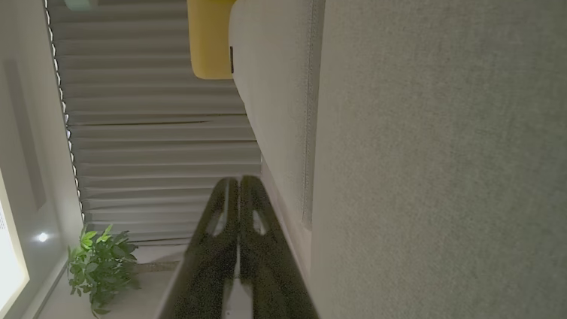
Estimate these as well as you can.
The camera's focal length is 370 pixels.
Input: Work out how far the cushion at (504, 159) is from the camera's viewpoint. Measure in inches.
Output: Maybe 6.3 inches.
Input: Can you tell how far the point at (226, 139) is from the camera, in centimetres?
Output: Approximately 413.2 centimetres.
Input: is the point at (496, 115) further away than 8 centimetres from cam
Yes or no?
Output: Yes.
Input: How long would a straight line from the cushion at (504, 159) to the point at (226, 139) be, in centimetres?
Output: It comes to 404.6 centimetres.
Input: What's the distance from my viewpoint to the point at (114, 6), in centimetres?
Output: I'd say 347.3 centimetres.
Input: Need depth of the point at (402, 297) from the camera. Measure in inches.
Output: 9.3 inches from the camera.
